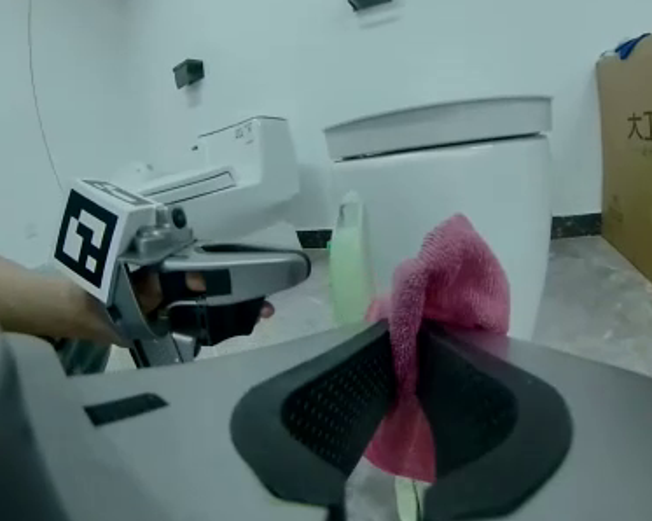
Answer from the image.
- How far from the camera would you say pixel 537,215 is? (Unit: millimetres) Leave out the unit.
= 226
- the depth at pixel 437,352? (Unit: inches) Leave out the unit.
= 3.4
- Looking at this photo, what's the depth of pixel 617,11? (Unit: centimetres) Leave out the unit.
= 26.5
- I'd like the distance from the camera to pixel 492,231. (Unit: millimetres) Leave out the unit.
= 225
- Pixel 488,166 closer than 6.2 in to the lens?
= No.
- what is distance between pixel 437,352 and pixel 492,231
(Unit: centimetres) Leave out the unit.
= 19.4
